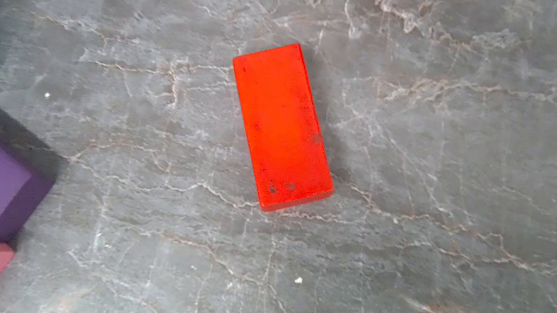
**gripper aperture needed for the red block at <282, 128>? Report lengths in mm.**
29mm

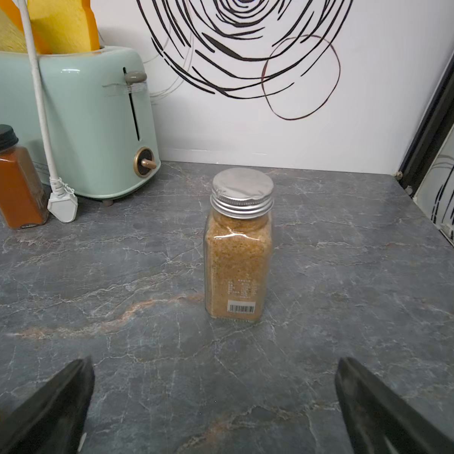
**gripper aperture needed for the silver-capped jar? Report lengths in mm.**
47mm

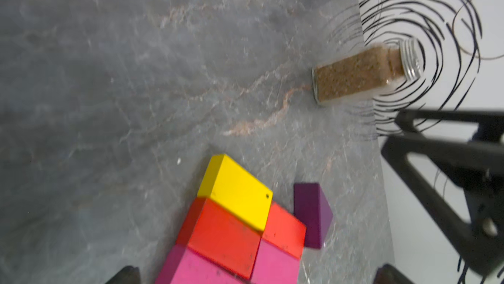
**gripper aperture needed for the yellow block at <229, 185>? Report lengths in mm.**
31mm

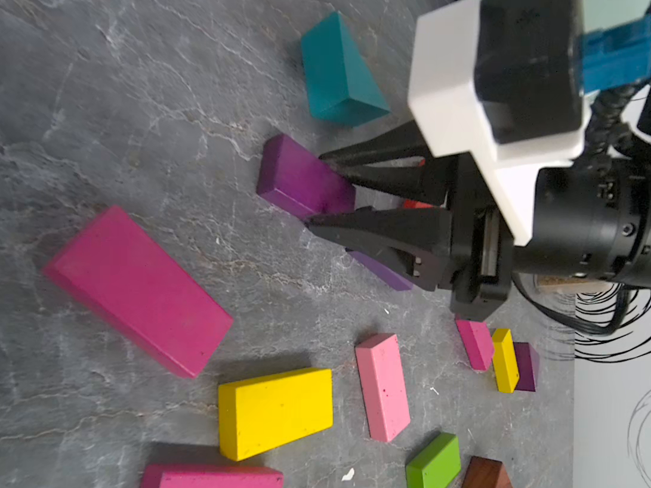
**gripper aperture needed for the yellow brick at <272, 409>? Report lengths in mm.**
32mm

